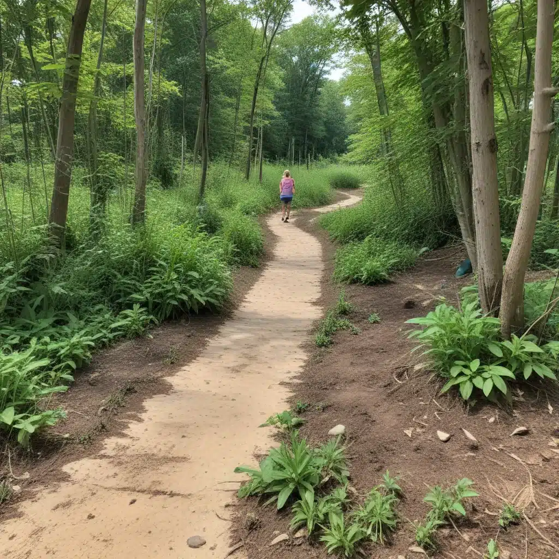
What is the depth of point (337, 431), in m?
2.434
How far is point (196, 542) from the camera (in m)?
1.718
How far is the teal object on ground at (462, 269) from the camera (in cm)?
550.8
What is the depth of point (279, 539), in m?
1.702
